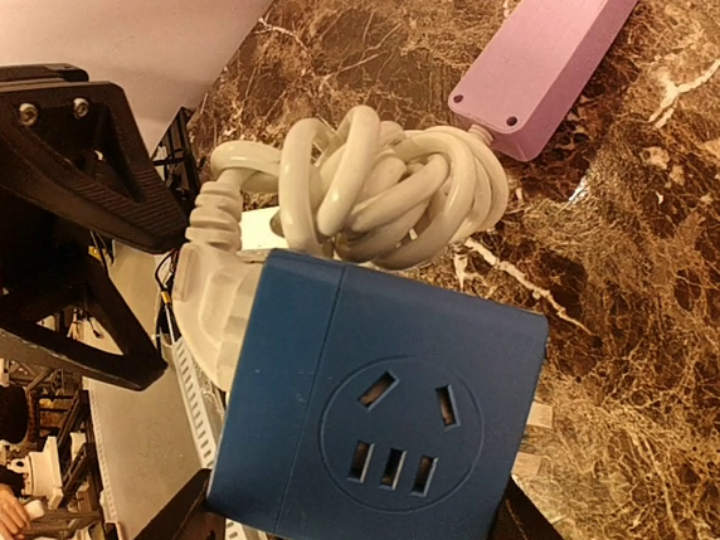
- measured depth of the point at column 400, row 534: 7.3 cm.
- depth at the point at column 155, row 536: 6.0 cm.
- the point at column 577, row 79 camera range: 19.9 cm.
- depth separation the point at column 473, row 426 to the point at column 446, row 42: 21.1 cm.
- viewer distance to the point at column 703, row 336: 15.7 cm.
